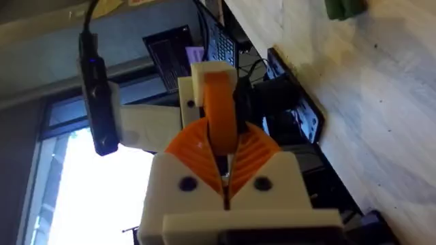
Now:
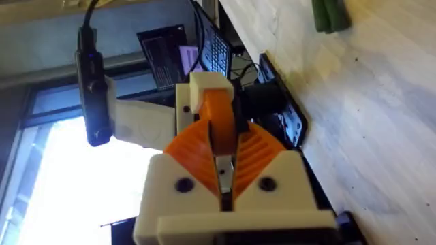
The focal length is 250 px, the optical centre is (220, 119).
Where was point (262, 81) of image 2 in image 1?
[272, 77]
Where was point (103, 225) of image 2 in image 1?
[125, 230]
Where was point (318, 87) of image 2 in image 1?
[333, 79]
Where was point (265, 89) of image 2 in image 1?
[276, 85]
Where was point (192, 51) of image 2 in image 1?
[198, 51]
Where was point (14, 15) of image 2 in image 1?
[25, 31]
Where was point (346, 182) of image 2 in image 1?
[372, 179]
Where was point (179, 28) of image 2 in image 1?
[184, 29]
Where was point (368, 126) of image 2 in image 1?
[393, 118]
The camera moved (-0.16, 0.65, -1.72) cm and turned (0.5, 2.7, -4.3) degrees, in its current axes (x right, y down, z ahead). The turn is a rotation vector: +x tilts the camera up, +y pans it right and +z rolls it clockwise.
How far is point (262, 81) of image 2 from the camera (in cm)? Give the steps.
In image 1: (272, 77)
Lens distortion: small
With the camera's turn undone = (272, 77) rotated by (-0.5, -2.7, 4.3) degrees = (263, 83)
Parallax in y = 83 - 81 = 2 px, too small to triangulate
Estimated depth ≈ 57.1 cm
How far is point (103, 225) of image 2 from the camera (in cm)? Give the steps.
In image 1: (125, 230)
Lens distortion: small
With the camera's turn undone = (125, 230) rotated by (-0.5, -2.7, 4.3) degrees = (102, 227)
Parallax in y = 227 - 225 = 2 px, too small to triangulate
Estimated depth ≈ 245.1 cm
